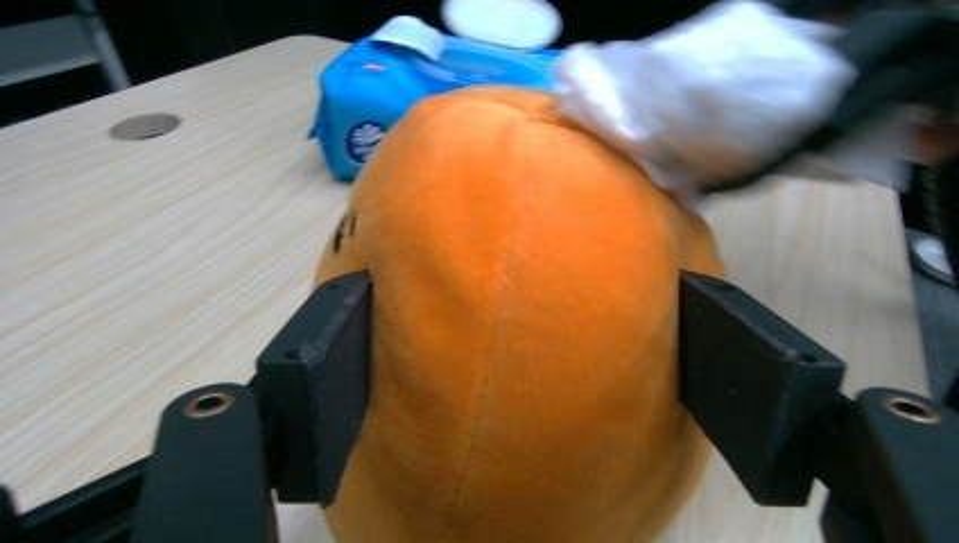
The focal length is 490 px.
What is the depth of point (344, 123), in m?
0.30
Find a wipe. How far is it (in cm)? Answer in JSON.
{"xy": [704, 96], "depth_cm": 8.8}
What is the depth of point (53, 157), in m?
0.34
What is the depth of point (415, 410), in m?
0.08
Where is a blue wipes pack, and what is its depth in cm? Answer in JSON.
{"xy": [410, 62], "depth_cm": 30.0}
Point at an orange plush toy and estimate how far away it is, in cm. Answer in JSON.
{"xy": [523, 245], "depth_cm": 7.9}
